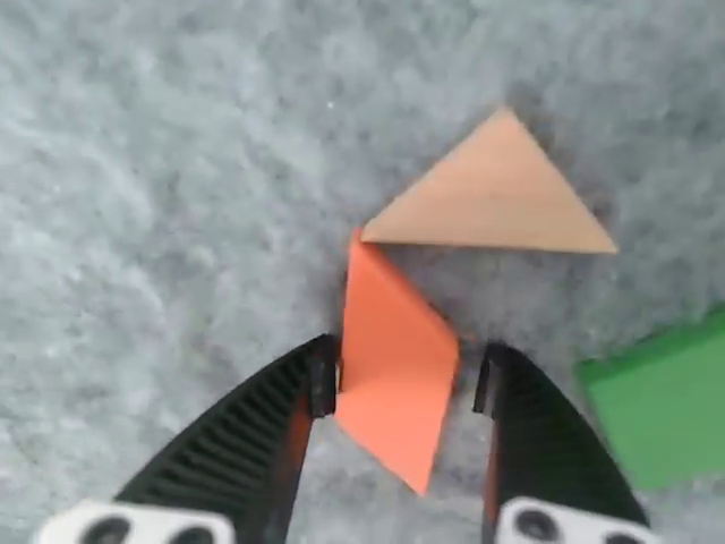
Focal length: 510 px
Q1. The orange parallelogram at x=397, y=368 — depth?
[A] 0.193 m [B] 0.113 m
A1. B

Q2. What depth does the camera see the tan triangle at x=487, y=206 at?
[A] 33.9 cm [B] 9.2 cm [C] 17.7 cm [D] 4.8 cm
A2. B

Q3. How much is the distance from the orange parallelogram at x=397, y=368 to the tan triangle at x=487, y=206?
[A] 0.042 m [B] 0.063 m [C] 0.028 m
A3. A

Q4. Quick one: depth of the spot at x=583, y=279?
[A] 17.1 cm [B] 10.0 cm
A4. B

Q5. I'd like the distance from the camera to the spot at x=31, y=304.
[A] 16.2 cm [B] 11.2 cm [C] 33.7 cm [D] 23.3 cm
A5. B

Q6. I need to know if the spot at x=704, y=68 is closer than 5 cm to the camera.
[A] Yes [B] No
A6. B

